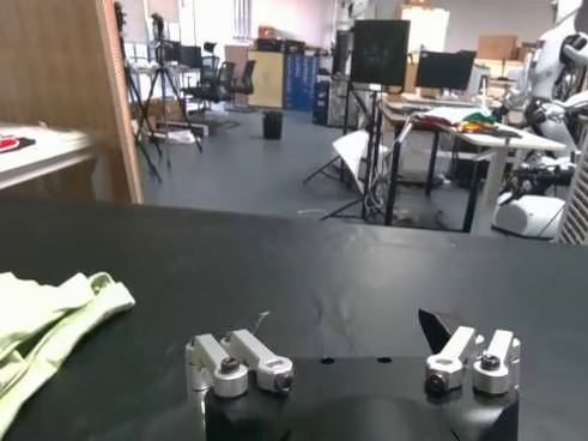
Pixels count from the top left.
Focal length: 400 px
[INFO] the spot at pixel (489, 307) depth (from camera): 1.4 feet
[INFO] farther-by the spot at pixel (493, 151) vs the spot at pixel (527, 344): 3.5 feet
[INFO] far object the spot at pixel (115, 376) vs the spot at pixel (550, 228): the spot at pixel (550, 228)
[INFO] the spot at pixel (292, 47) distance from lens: 22.6 feet
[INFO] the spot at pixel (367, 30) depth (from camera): 6.8 feet
